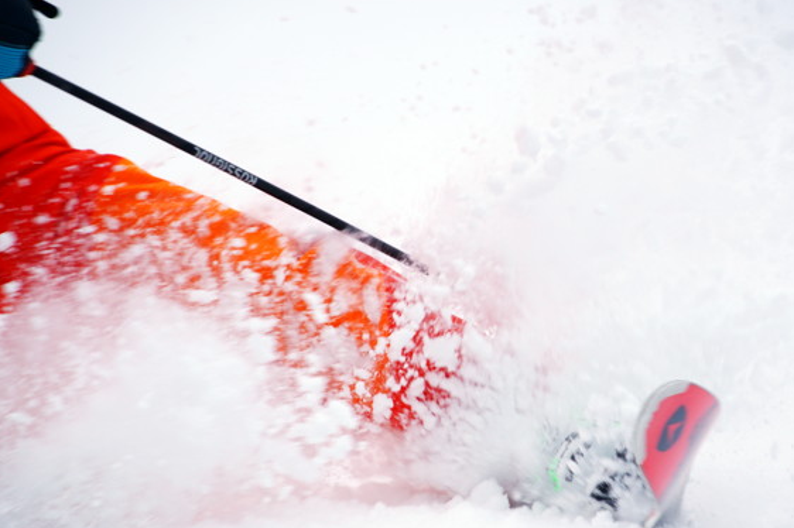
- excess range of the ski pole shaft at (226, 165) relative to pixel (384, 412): 118 millimetres
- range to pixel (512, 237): 730 millimetres
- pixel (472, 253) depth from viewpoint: 720 millimetres
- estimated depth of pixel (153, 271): 655 millimetres
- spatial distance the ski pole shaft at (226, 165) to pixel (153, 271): 175 millimetres
